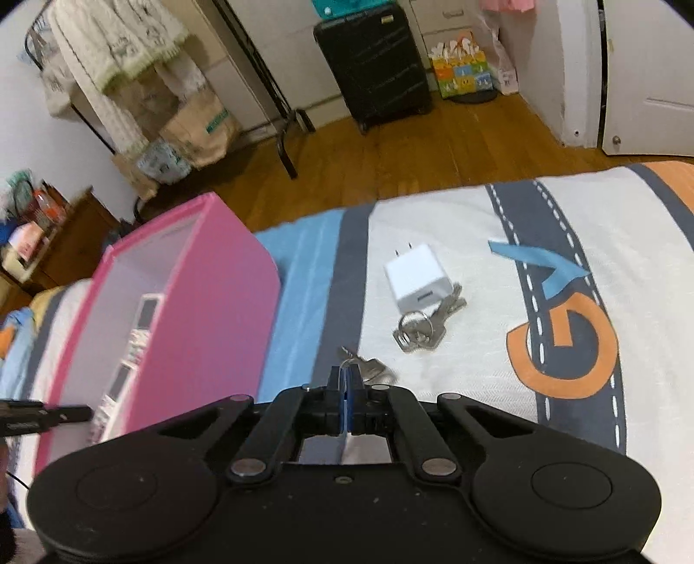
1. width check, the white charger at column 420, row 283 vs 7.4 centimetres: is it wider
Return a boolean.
False
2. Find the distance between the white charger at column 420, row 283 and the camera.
Around 8.7 inches
